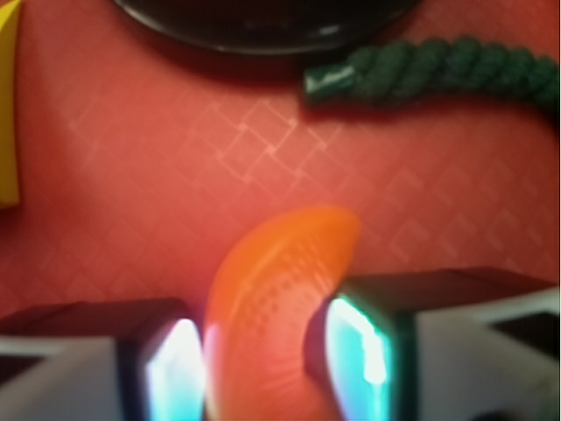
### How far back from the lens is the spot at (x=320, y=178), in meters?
0.064 meters.

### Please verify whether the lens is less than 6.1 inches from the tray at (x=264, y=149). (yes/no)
Yes.

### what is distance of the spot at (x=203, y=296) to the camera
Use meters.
0.064 meters.

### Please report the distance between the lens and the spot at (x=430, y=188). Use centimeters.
6.4 centimeters.

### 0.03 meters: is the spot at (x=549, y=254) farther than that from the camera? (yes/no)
Yes.

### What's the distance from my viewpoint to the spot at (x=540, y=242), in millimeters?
63 millimeters.

